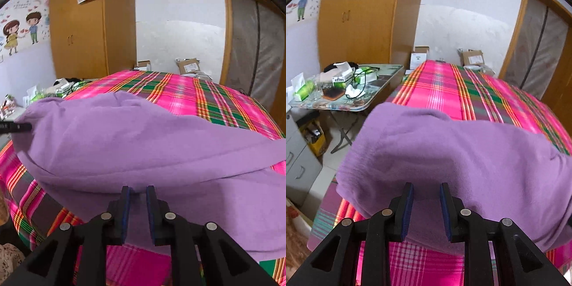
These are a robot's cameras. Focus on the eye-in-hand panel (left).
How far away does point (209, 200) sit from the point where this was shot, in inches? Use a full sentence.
Seen from the camera, point (209, 200) lies at a depth of 4.6 in.
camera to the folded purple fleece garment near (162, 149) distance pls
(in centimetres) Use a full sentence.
The folded purple fleece garment near (162, 149) sits 16.0 cm from the camera.
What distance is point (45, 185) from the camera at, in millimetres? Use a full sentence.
From where the picture was taken, point (45, 185) is about 130 mm away.
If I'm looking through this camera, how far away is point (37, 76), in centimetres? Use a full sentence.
Relative to the camera, point (37, 76) sits at a depth of 104.1 cm.
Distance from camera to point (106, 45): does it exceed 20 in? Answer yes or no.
Yes
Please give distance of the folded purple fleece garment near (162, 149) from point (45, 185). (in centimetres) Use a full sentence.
Measured point to point, the folded purple fleece garment near (162, 149) and point (45, 185) are 15.3 cm apart.
